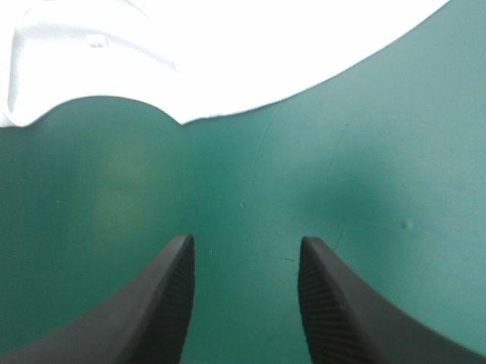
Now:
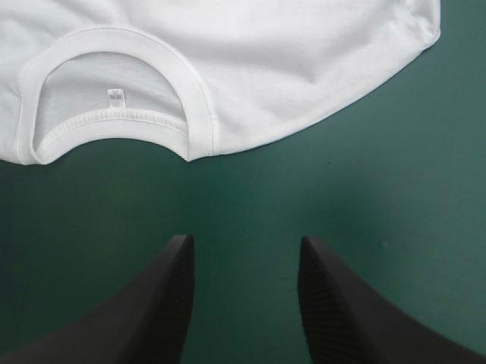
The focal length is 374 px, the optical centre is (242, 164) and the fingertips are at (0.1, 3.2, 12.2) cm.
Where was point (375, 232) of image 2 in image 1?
[398, 210]
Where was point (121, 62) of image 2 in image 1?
[102, 2]
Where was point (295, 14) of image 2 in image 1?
out of view
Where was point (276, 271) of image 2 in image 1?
[280, 252]
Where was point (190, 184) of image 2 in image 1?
[184, 151]
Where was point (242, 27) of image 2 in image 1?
out of view
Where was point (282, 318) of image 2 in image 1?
[285, 304]
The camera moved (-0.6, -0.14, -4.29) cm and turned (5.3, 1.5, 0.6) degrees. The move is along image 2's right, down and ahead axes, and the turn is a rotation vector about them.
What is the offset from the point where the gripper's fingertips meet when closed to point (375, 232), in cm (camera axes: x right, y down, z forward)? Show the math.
In image 1: (398, 210)
Lens distortion: small
With the camera's turn undone = (398, 210) rotated by (-5.3, -1.5, -0.6) degrees = (390, 243)
Parallax in x = 390 - 375 = 15 px
Pixels from centre = 390 - 242 = 148 px
Depth = (focal length * move right - pixels from centre * move ahead) / parallax = (374 * (-0.6) - 148 * (-4.29)) / 15 = (-224.4 - (-634.92)) / 15 = 410.52 / 15 = 27.4 cm
Right of the camera = (x - centre x) * depth / focal length = (375 - 242) * 27.4 / 374 = 9.7 cm
Down from the camera = (y - centre y) * depth / focal length = (232 - 164) * 27.4 / 374 = 5.0 cm
From the fingertips = (right, down, depth) - fingertips = (9.7, 5.0, 27.4) - (0.1, 3.2, 12.2) = (9.6, 1.8, 15.2) cm
If I closed now, would that point be between the fingertips? no
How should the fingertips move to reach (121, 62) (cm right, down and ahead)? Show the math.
In image 1: (102, 2)
Lens distortion: small
With the camera's turn undone = (102, 2) rotated by (-5.3, -1.5, -0.6) degrees = (94, 42)
Parallax in x = 94 - 121 = -27 px
Pixels from centre = 94 - 242 = -148 px
Depth = (focal length * move right - pixels from centre * move ahead) / parallax = (374 * (-0.6) - (-148) * (-4.29)) / (-27) = (-224.4 - 634.92) / (-27) = -859.32 / (-27) = 31.8 cm
Right of the camera ≈ -10.1 cm
Down from the camera ≈ -8.6 cm
From the fingertips = (right, down, depth) - fingertips = (-10.1, -8.6, 31.8) - (0.1, 3.2, 12.2) = (-10.2, -11.8, 19.6) cm
If I closed now, would that point be between the fingertips? no
